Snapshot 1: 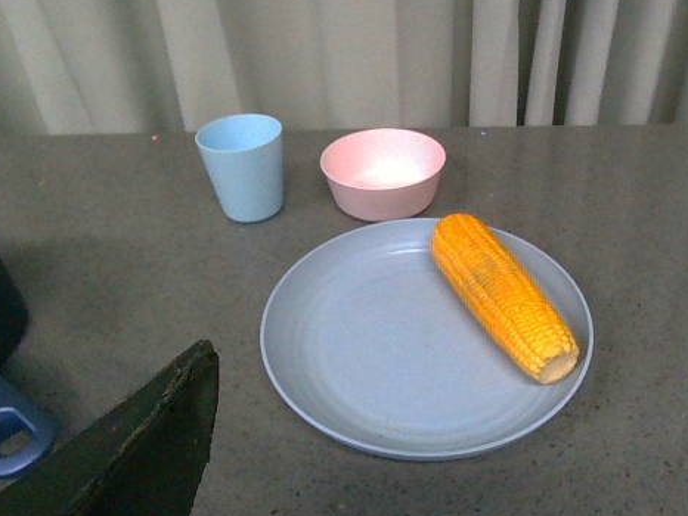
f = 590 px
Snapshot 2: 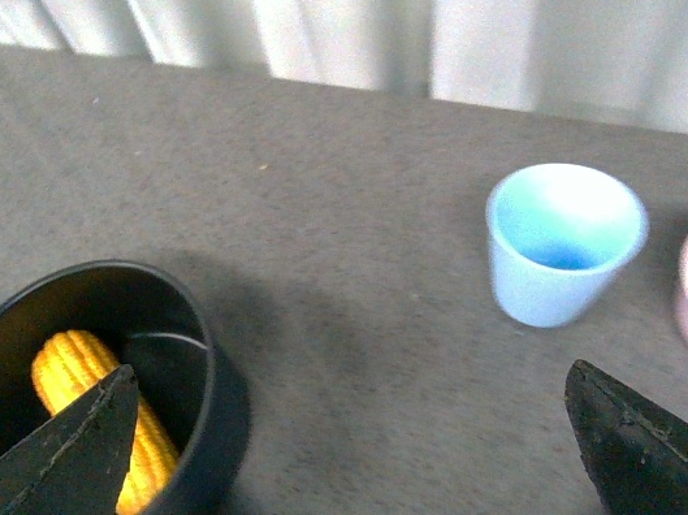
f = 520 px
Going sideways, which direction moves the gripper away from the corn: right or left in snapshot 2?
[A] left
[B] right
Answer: [B] right
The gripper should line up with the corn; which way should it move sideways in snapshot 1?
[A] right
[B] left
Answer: [A] right
